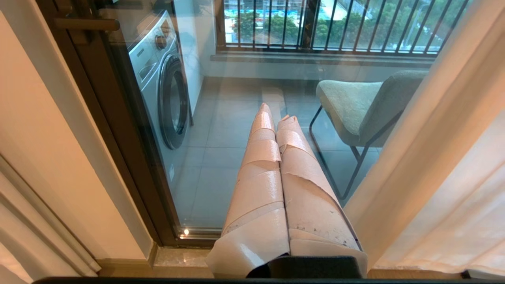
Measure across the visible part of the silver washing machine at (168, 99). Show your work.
True size ≈ 11.8 cm
Opposite edges: (146, 106), (187, 94)
Size in pixels = √((187 − 146)² + (106 − 94)²) = 43 px
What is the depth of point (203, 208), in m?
1.034
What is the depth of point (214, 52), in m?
0.594
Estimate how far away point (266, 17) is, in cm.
54.0
